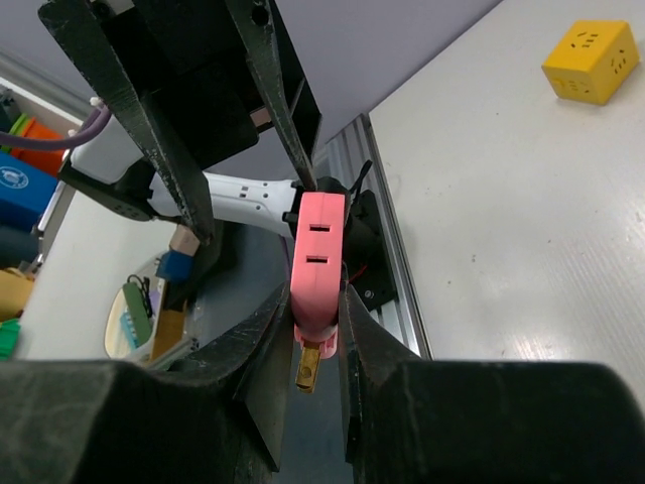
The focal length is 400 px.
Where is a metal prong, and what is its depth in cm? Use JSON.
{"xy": [307, 368], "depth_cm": 13.6}
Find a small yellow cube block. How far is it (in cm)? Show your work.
Pixel: (595, 57)
Endpoints: (564, 37), (621, 82)
Size in pixels = √((621 − 564)² + (82 − 37)²) = 73 px
Physical size ≈ 7.7 cm
Depth = focal length × physical size / size in pixels = 400 × 7.7 / 73 = 42.2 cm
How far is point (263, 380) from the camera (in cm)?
7.6
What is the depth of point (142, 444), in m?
0.035
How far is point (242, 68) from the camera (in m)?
0.211
